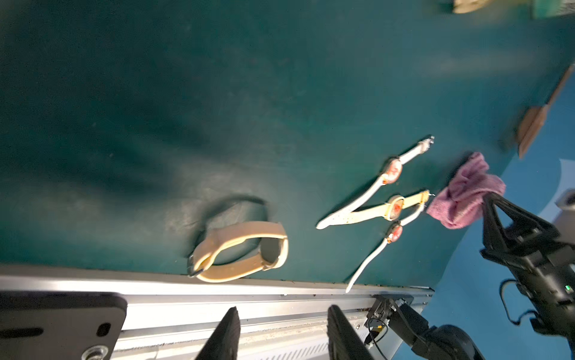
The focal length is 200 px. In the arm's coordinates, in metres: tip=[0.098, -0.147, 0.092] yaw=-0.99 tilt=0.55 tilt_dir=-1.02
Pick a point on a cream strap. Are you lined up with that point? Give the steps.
Cream strap: at (224, 238)
Spot straight below the gripper: (241, 240)
Error right in the image ≈ -0.009 m
Error up in the image ≈ 0.004 m
Image right, in the arm's axes = (cos(yaw), sin(yaw)) = (cos(-0.99), sin(-0.99)) = (0.549, -0.836)
Image up, in the arm's axes = (-sin(yaw), cos(yaw)) = (0.836, 0.549)
Move = error right × image right + error up × image up = -0.009 × (0.549, -0.836) + 0.004 × (0.836, 0.549) = (-0.002, 0.010) m
Target = tip + move = (0.098, -0.147) + (-0.002, 0.010) = (0.096, -0.137) m
Length of the move = √((-0.002)² + 0.010²) = 0.010 m
Lined up (within 0.02 m)? 0.010 < 0.02, so yes
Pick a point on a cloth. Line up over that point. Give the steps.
Cloth: at (456, 206)
Spot straight below the gripper: (241, 240)
Error right in the image ≈ 0.364 m
Error up in the image ≈ -0.085 m (as if seen from straight overhead; perspective puts the point's pixel above the landing spot)
Image right, in the arm's axes = (cos(yaw), sin(yaw)) = (cos(-0.99), sin(-0.99)) = (0.549, -0.836)
Image up, in the arm's axes = (-sin(yaw), cos(yaw)) = (0.836, 0.549)
Move = error right × image right + error up × image up = 0.364 × (0.549, -0.836) + (-0.085) × (0.836, 0.549) = (0.129, -0.351) m
Target = tip + move = (0.098, -0.147) + (0.129, -0.351) = (0.227, -0.498) m
Length of the move = √(0.129² + (-0.351)²) = 0.374 m
Already lined up (within 0.02 m)? 0.374 ≥ 0.02, so no
